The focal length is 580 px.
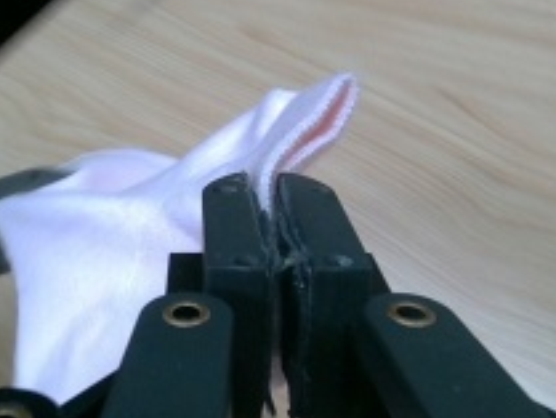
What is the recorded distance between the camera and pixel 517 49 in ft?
0.867

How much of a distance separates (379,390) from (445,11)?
0.259 meters

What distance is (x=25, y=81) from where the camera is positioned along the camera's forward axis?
1.199ft

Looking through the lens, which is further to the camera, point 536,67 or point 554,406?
point 536,67

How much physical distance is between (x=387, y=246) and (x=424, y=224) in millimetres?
16

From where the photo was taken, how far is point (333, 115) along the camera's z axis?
13.2cm

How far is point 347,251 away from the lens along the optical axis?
0.083 m

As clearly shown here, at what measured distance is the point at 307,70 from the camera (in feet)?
0.967

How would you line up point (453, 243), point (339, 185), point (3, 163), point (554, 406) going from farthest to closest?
point (3, 163)
point (339, 185)
point (453, 243)
point (554, 406)

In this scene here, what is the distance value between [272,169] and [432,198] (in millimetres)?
130

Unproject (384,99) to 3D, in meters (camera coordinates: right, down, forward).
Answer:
(0.048, -0.050, 0.270)

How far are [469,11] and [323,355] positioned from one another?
0.249 meters

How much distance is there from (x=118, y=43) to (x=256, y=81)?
0.113 meters

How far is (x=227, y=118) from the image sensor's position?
291mm

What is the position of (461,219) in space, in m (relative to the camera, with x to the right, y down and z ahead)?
(0.068, 0.004, 0.226)

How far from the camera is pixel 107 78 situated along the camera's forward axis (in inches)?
13.38

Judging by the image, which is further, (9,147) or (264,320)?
(9,147)

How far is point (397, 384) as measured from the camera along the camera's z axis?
0.213 feet

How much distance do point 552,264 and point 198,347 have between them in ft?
0.574

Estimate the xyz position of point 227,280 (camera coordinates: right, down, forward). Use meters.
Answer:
(-0.007, 0.010, 0.079)

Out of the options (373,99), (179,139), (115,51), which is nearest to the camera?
(373,99)

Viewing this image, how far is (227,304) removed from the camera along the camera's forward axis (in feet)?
0.259

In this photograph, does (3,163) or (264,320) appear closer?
(264,320)
